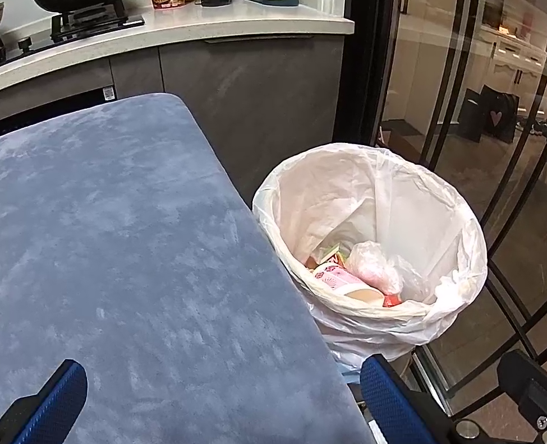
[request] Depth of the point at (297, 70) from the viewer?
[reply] 898 mm
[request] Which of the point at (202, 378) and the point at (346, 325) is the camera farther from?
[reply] The point at (346, 325)
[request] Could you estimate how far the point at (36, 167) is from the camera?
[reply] 377 mm
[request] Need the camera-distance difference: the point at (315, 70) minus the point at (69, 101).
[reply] 215 mm
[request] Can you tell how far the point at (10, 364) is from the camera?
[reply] 191 mm
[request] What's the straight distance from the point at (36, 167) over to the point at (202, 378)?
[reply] 362 mm
